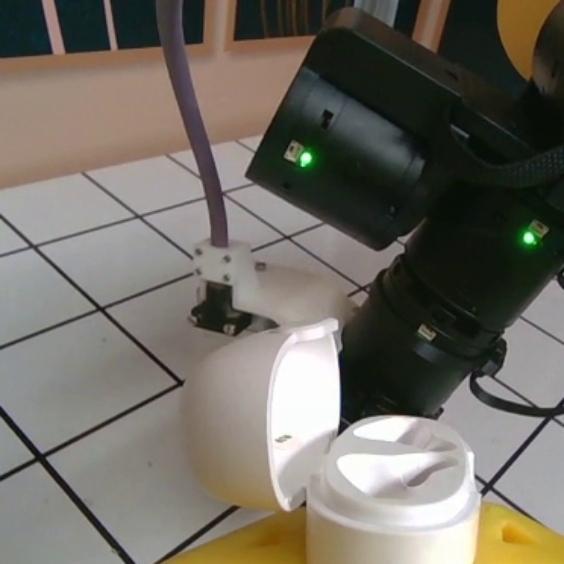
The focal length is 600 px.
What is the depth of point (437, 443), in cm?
8.2
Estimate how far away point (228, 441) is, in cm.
6.8
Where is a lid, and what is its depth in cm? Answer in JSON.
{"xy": [260, 404], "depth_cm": 6.6}
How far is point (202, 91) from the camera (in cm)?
68.8
